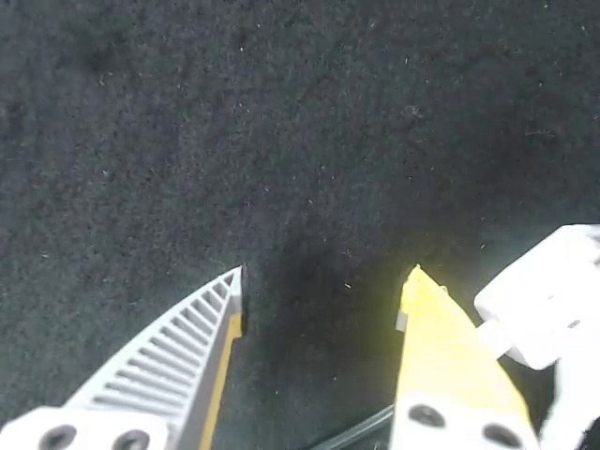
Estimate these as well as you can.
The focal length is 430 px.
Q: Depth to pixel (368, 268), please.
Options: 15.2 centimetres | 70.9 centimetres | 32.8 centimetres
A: 15.2 centimetres
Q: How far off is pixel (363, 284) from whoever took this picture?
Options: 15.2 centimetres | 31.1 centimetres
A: 15.2 centimetres
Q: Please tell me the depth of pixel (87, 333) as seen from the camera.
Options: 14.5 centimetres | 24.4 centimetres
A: 14.5 centimetres
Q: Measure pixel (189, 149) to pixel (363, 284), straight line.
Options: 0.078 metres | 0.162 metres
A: 0.078 metres
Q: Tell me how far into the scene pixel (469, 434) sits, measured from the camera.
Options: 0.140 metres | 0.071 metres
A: 0.071 metres
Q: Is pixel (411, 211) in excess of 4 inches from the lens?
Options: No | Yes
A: Yes
